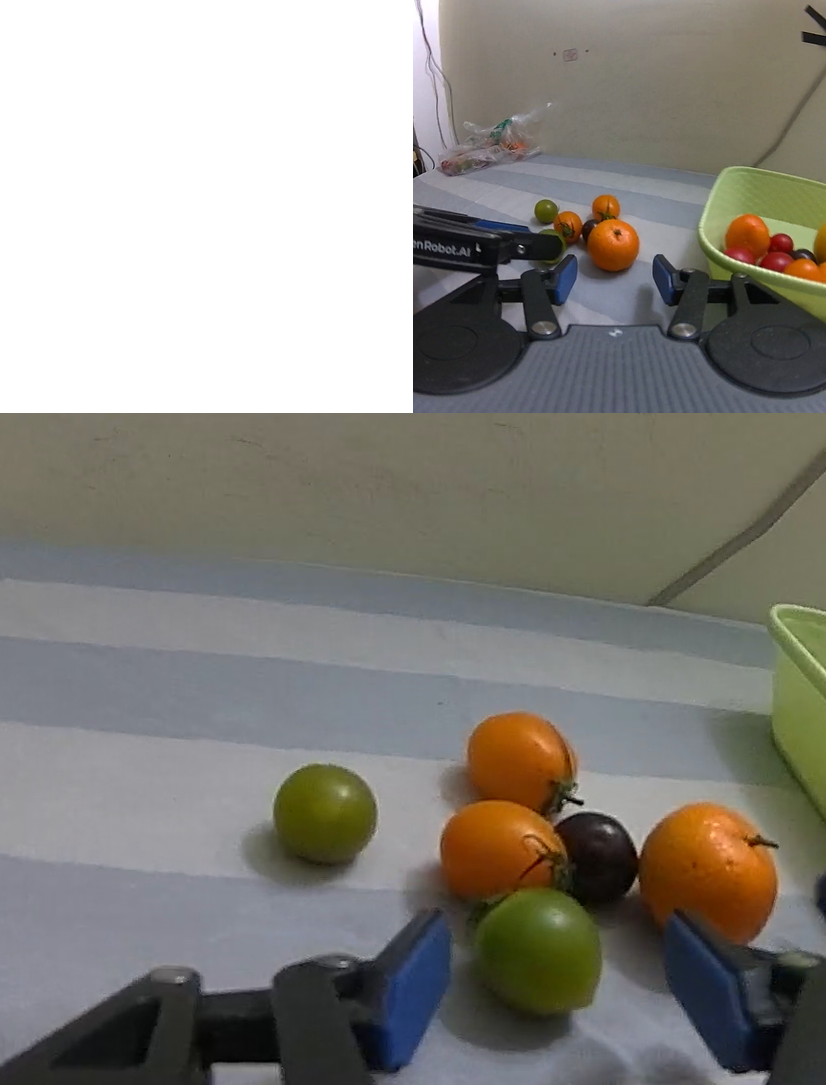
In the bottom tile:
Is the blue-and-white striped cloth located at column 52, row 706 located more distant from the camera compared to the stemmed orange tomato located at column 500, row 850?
Yes
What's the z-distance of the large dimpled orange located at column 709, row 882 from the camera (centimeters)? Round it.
About 17 centimeters
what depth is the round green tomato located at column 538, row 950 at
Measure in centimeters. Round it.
About 15 centimeters
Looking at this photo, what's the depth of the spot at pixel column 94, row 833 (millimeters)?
About 192 millimeters
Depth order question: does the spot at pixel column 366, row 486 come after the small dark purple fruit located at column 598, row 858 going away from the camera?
Yes
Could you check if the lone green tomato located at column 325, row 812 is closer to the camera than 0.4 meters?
Yes
